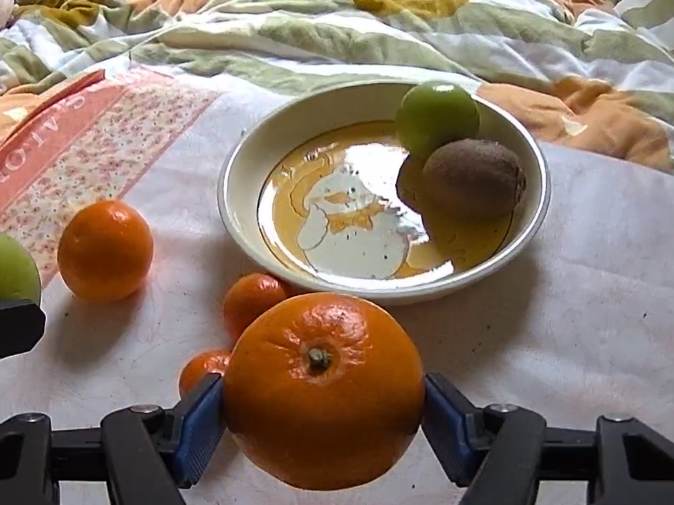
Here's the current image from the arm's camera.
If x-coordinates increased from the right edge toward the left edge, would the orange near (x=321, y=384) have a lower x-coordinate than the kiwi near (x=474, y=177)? no
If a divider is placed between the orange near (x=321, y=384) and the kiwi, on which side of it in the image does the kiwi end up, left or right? right
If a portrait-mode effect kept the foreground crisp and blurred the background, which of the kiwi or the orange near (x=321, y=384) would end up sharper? the orange
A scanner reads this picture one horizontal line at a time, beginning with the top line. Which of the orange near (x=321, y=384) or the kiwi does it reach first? the kiwi
